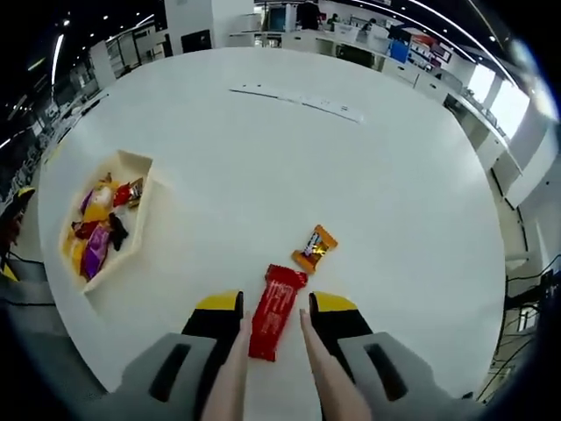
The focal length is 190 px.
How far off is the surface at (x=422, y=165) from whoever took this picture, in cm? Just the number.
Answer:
24.4
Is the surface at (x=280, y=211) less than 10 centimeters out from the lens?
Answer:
nope
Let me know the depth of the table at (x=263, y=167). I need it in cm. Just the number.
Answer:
22.3
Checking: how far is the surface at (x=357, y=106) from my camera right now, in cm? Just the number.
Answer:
32.2
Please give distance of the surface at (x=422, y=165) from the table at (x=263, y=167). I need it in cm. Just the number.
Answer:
27.4
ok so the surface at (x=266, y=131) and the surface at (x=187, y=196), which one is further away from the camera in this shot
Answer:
surface at (x=266, y=131)
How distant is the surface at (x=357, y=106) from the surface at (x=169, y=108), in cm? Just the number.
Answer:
41.4
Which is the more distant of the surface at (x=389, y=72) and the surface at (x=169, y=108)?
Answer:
surface at (x=389, y=72)
